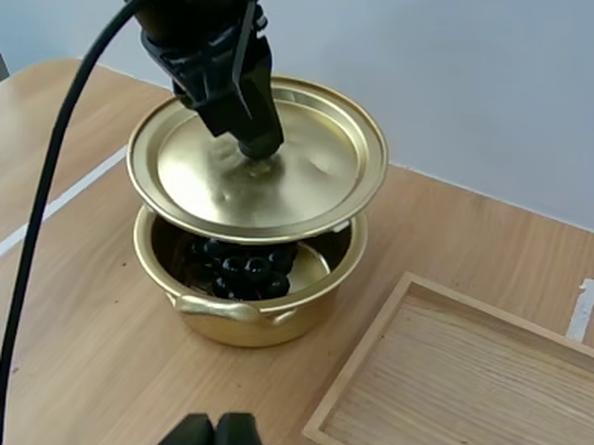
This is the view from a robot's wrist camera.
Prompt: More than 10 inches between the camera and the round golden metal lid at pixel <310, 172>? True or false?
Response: True

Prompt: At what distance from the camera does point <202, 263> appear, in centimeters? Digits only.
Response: 43.4

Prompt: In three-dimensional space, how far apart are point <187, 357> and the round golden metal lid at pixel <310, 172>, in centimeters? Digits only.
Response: 16.0

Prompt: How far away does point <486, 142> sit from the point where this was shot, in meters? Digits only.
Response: 0.526

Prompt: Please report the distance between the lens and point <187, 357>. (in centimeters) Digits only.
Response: 42.1

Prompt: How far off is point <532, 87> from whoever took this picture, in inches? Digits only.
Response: 18.7

